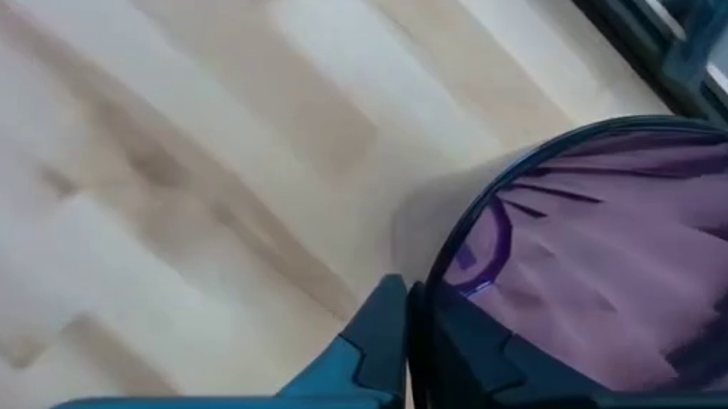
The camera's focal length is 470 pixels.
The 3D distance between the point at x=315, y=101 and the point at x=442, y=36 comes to 3.2 inches.
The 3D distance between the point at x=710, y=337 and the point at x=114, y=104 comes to 10.7 inches.
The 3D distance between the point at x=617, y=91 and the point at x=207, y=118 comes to 9.5 inches.
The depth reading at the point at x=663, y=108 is 11.3 inches.
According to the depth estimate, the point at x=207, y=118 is 9.9 inches from the camera.
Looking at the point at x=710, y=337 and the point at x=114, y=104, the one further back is the point at x=114, y=104.
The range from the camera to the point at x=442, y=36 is 10.6 inches.
